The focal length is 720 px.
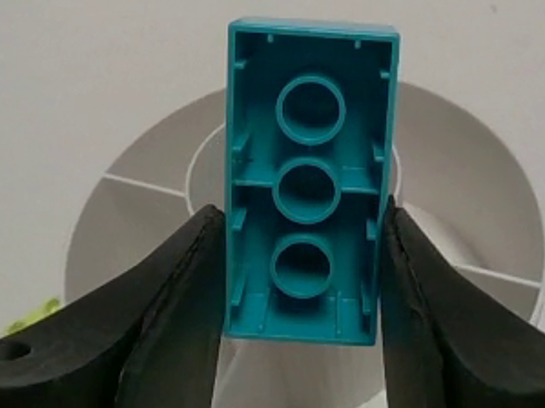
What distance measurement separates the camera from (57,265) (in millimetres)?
346

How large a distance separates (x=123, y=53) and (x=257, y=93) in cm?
32.8

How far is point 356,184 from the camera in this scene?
0.14m

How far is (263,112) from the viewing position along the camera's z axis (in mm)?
137

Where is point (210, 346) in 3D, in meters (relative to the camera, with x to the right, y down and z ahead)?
(-0.011, 0.025, 0.128)

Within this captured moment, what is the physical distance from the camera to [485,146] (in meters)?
0.24

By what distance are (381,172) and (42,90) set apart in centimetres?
34.2

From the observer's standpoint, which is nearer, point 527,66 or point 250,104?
point 250,104

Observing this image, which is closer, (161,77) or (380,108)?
(380,108)

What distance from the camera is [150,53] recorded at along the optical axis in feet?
1.44

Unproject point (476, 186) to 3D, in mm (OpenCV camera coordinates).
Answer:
(72, -6, 247)

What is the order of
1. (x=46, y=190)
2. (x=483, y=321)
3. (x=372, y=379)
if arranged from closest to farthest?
(x=483, y=321) → (x=372, y=379) → (x=46, y=190)

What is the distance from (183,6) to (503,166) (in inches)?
11.67

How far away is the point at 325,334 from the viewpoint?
0.470 feet

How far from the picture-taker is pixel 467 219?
256 mm

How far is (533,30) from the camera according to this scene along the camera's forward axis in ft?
1.33

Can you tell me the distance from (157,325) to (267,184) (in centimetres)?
5.0

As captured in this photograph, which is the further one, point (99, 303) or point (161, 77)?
point (161, 77)

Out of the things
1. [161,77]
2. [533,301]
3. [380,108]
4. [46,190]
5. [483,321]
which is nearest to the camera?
[483,321]

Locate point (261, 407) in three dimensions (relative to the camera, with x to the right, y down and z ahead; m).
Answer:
(-0.003, 0.064, 0.234)

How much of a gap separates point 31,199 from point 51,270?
0.05 m

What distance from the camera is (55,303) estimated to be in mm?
325

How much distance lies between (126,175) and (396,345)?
0.542ft
